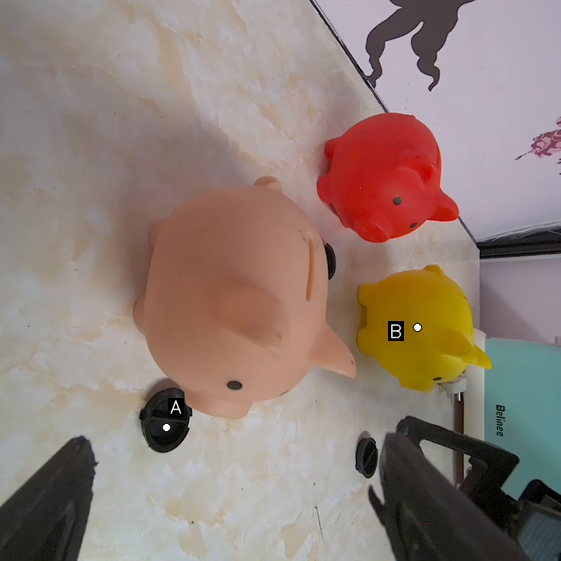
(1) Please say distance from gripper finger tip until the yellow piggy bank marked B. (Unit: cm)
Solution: 31.6 centimeters.
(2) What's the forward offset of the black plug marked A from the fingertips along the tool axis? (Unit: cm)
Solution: The black plug marked A: 9.3 centimeters.
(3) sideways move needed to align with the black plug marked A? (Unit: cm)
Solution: About 4.2 centimeters to the left, I think.
